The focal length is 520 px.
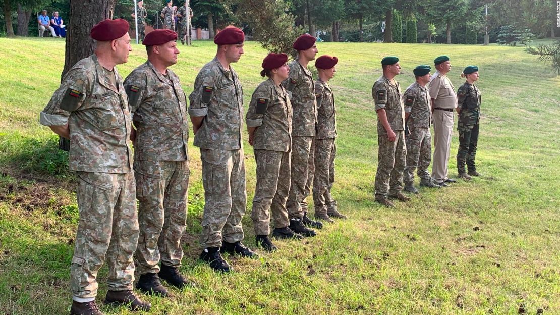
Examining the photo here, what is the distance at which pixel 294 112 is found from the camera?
641cm

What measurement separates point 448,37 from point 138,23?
3269 centimetres

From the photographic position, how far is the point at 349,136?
1367cm

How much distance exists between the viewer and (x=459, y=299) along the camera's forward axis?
4.45 m

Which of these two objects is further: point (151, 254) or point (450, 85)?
point (450, 85)

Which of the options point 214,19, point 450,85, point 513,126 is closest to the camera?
point 450,85

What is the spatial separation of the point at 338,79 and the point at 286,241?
16.0 meters

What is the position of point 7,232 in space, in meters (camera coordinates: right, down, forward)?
(-2.58, 0.71, 4.95)

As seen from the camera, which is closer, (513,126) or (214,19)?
(513,126)

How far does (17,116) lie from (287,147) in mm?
5307

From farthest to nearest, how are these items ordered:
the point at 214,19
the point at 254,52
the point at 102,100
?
the point at 214,19 > the point at 254,52 > the point at 102,100

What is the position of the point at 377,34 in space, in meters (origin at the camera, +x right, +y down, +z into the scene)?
(11.02, -13.93, 59.19)

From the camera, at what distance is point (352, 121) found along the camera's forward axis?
15109 millimetres

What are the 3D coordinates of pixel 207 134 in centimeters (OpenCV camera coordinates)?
(-69, -22, 496)

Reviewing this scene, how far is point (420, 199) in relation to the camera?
853 cm

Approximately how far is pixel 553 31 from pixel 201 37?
34.9 metres

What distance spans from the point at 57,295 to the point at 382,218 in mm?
4409

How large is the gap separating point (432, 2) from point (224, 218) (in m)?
48.7

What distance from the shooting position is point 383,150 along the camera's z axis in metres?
8.12

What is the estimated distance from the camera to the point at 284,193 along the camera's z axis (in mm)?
6102

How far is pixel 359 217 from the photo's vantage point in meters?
7.17

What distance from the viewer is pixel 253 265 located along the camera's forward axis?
5082 mm

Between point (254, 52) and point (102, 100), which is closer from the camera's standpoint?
point (102, 100)
